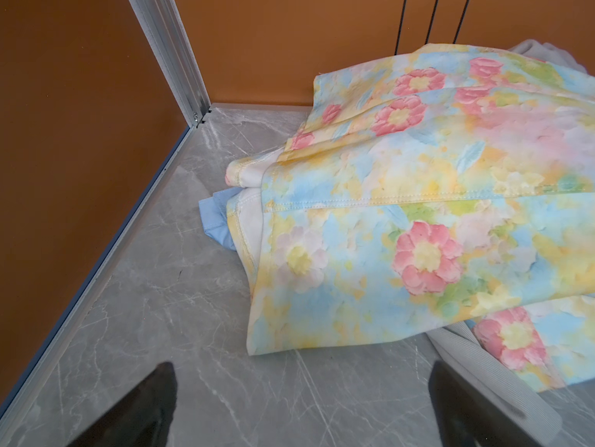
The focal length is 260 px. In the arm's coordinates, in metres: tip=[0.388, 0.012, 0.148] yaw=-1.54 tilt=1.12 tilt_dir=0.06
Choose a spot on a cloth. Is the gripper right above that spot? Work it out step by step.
Cloth: at (471, 187)
Where the gripper would land: (314, 410)
Gap right in the image ≈ 0.115 m
Gap up in the image ≈ 0.110 m
Image right, in the arm's axes = (cos(yaw), sin(yaw)) = (cos(-1.54), sin(-1.54)) = (0.031, -1.000)
Image up, in the arm's axes = (-sin(yaw), cos(yaw)) = (1.000, 0.031)
Move = gap right × image right + gap up × image up = 0.115 × (0.031, -1.000) + 0.110 × (1.000, 0.031) = (0.114, -0.112) m
Goal = tip + move = (0.388, 0.012) + (0.114, -0.112) = (0.502, -0.100) m
Length of the move = √(0.114² + (-0.112)²) = 0.160 m
Lined up (within 0.02 m)? 0.160 ≥ 0.02, so no
